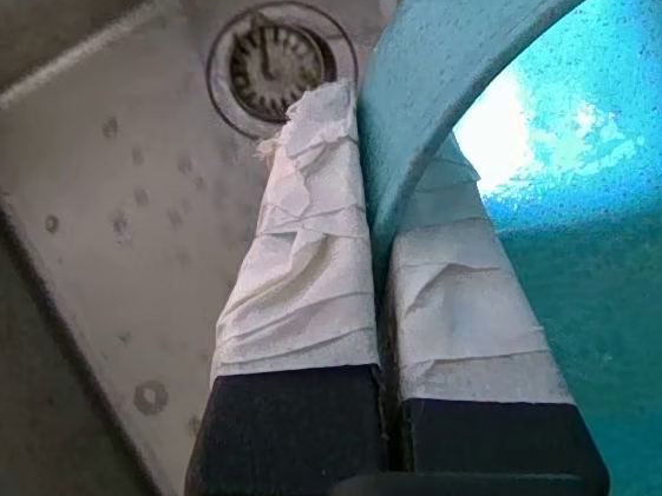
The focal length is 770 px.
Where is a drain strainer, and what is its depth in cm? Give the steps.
Location: (280, 53)
Opposite edges: (212, 100), (337, 22)
Size in pixels = √((337 - 212)² + (100 - 22)²) = 147 px
Physical size ≈ 11.2 cm
Depth = focal length · physical size / size in pixels = 770 · 11.2 / 147 = 58.7 cm
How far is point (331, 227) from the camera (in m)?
0.091
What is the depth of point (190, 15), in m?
0.597
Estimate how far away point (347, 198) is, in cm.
9.5
